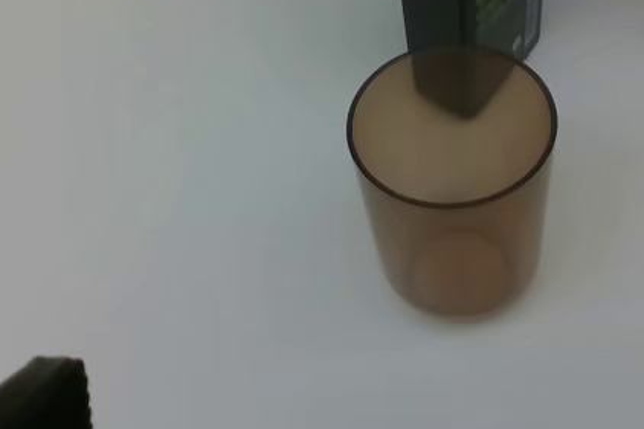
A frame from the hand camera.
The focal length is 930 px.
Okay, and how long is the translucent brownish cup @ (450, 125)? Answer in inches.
Approx. 4.1 in
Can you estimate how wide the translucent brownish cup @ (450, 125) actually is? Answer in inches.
Approx. 2.5 in
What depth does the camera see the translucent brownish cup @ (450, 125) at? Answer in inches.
Approx. 14.5 in
